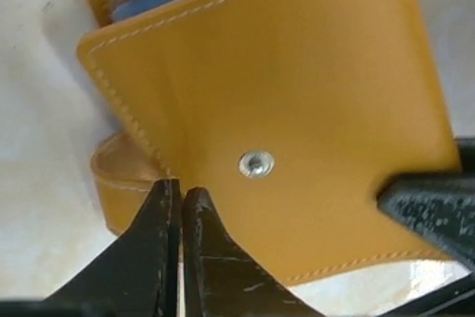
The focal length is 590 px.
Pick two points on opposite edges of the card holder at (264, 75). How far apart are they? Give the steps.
True span ≈ 8.9 cm
Edge pixels: (95, 153), (432, 67)
Apparent span = √((432 - 95)² + (153 - 67)²) = 348 px
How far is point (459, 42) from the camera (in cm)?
19.3
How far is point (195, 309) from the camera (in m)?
0.075
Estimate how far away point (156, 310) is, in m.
0.073
